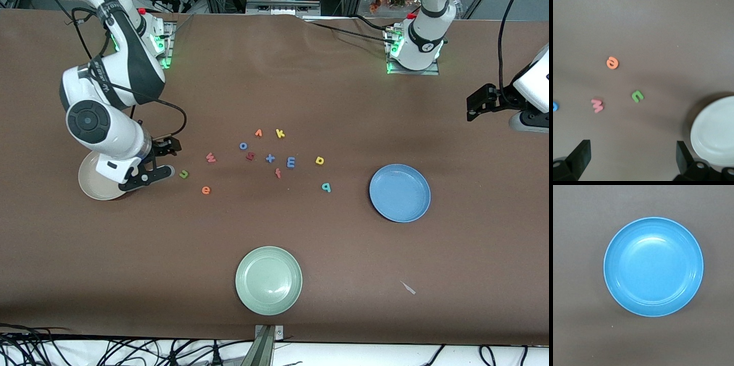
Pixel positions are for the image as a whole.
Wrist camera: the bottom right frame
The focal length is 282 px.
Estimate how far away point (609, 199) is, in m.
0.550
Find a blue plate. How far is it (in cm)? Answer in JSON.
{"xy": [654, 266], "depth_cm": 56.8}
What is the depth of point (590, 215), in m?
0.556
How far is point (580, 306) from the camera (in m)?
0.590
